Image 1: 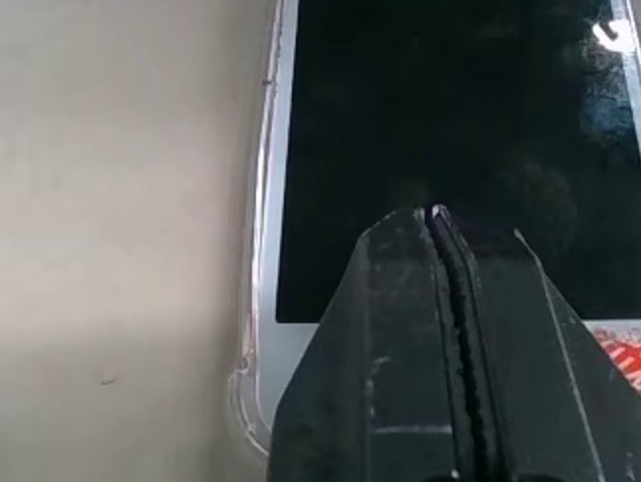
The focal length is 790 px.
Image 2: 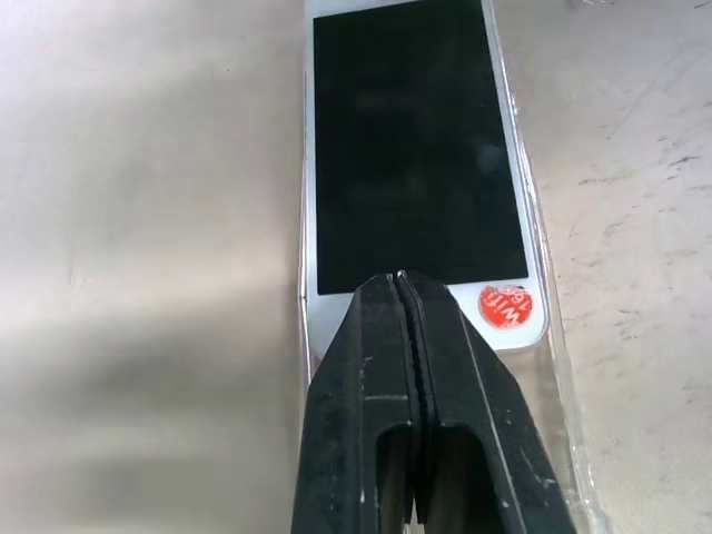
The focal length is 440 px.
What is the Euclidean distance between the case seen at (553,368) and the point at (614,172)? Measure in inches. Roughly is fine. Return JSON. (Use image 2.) {"answer_in": 2}
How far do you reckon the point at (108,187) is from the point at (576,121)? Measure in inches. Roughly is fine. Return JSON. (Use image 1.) {"answer_in": 3}
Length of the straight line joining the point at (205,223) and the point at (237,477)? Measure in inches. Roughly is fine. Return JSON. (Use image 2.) {"answer_in": 3}
